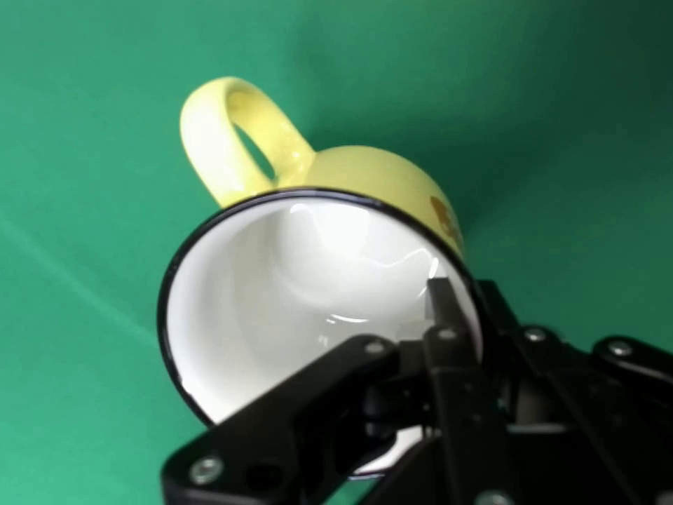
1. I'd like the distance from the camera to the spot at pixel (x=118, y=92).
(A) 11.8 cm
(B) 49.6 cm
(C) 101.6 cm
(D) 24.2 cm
D
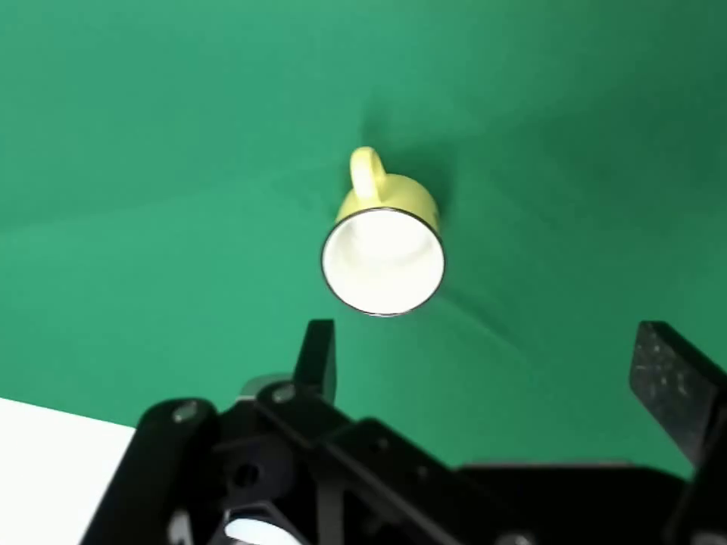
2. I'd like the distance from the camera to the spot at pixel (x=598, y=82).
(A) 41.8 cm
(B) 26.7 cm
A
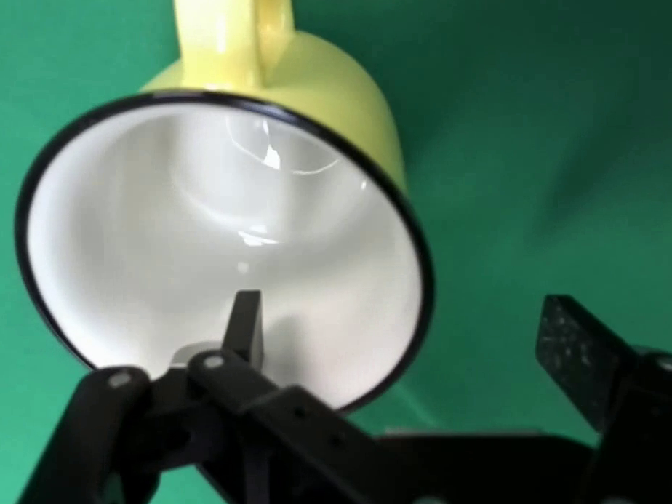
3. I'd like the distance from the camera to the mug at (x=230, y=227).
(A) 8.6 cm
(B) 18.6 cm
B
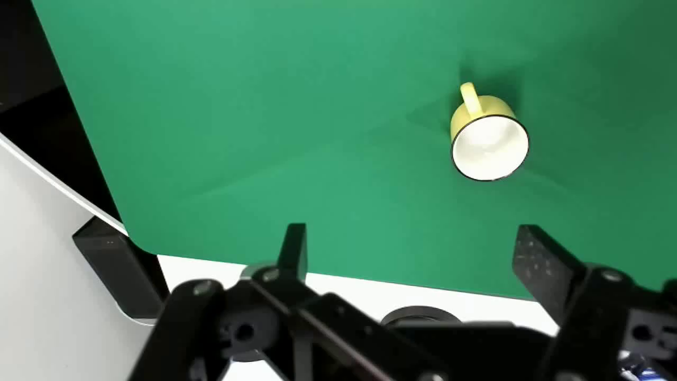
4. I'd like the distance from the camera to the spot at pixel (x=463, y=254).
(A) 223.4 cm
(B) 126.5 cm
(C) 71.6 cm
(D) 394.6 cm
C
